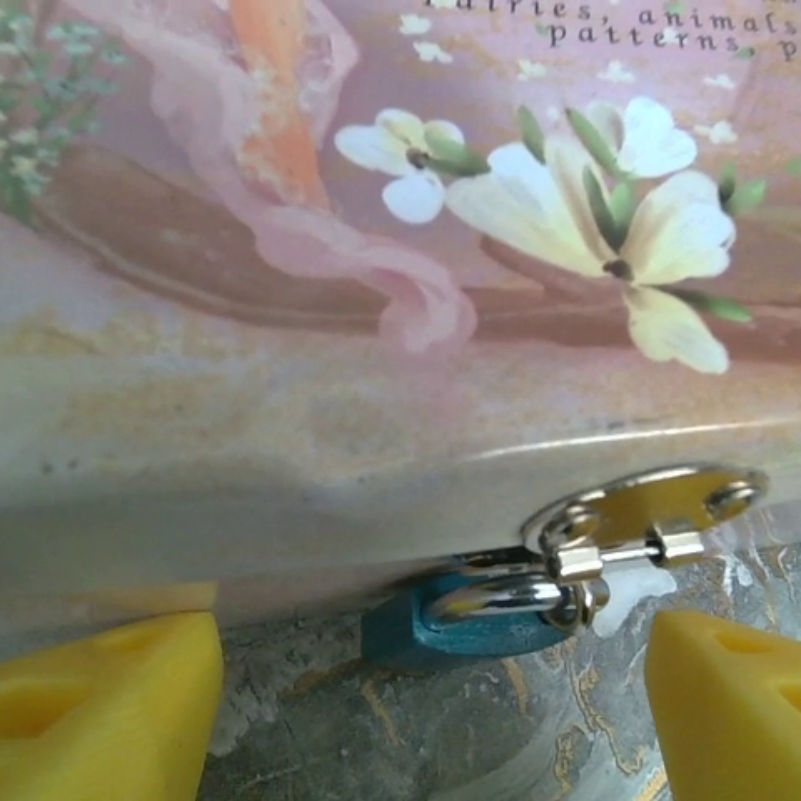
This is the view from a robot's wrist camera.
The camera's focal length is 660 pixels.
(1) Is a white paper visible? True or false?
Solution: false
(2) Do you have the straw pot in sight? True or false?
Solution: false
